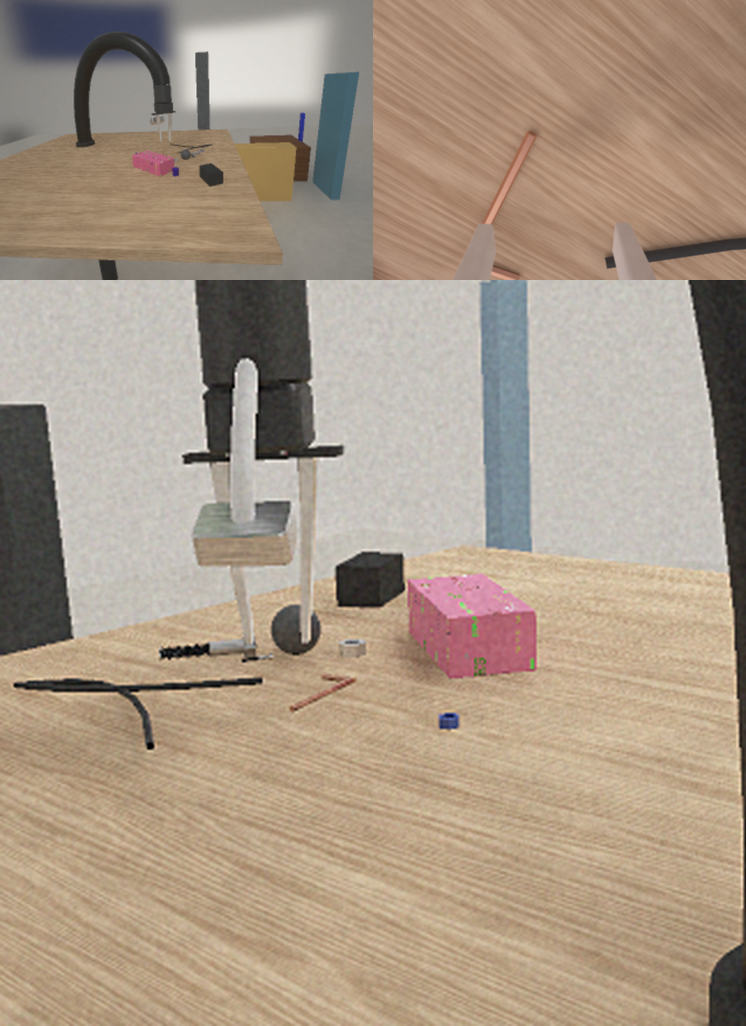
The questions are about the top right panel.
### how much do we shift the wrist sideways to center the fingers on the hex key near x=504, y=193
2.1 cm to the left, approximately.

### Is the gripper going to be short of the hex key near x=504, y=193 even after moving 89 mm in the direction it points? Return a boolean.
false

